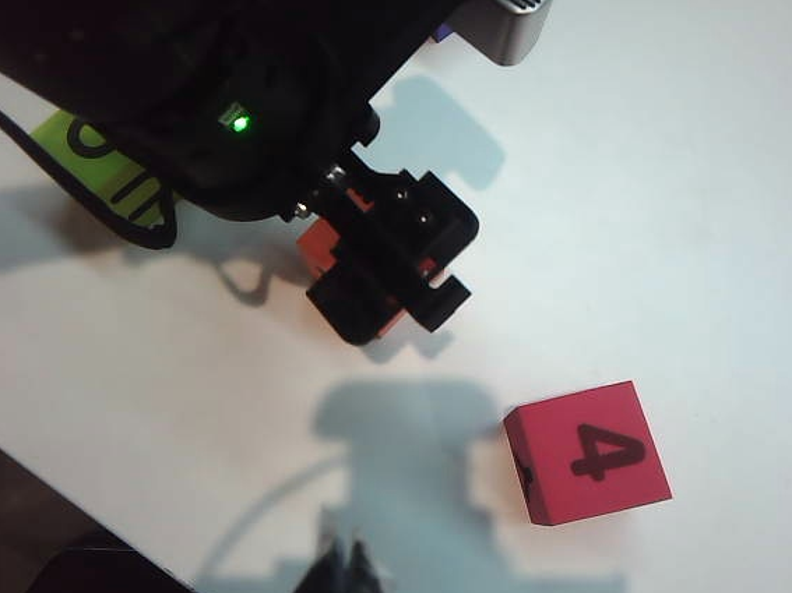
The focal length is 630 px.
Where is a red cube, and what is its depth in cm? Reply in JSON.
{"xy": [584, 451], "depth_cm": 26.3}
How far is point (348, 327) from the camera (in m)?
0.209
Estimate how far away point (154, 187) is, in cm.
33.2
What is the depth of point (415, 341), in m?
0.330
